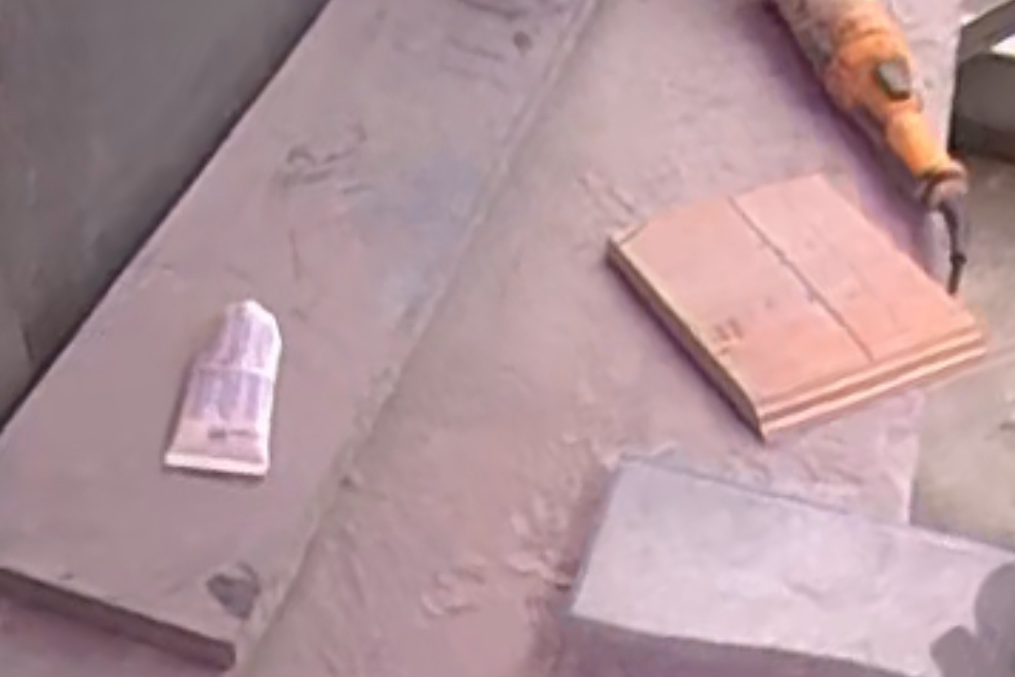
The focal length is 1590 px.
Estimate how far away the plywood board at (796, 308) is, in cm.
98.3
